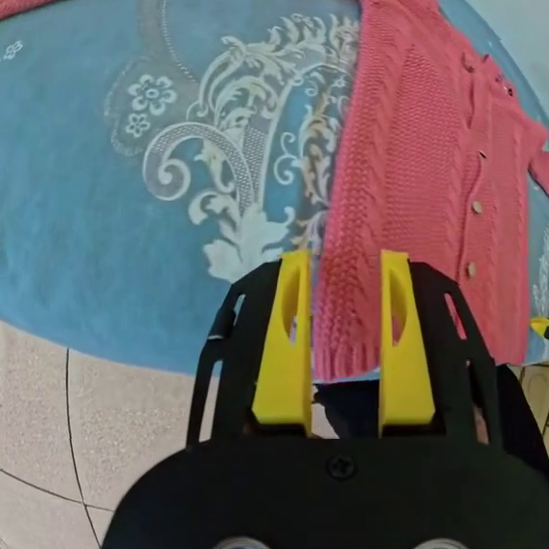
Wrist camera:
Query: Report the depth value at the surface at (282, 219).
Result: Roughly 19.8 centimeters
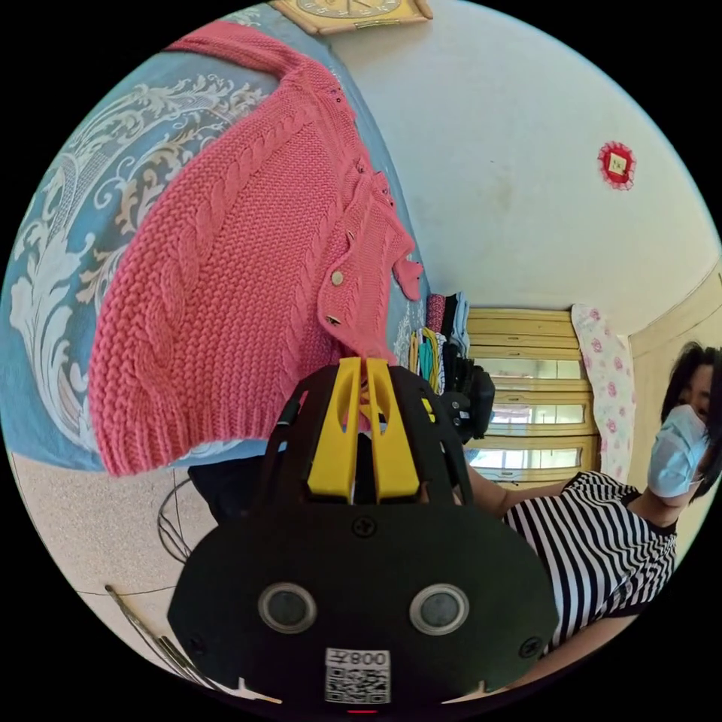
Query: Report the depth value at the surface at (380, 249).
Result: Roughly 43.4 centimeters
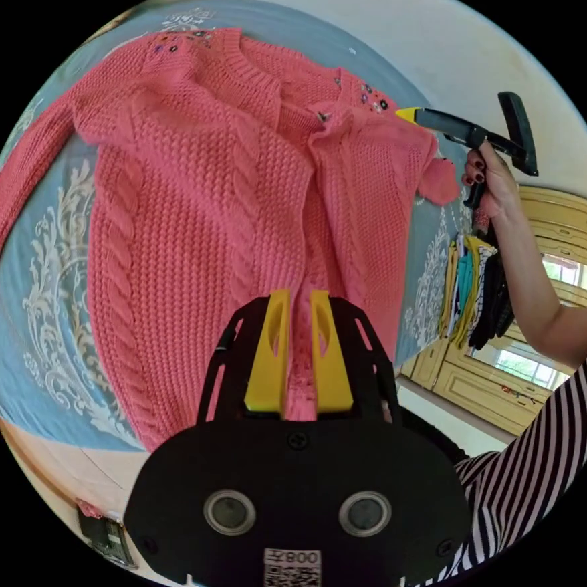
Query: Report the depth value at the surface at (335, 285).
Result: Roughly 24.7 centimeters
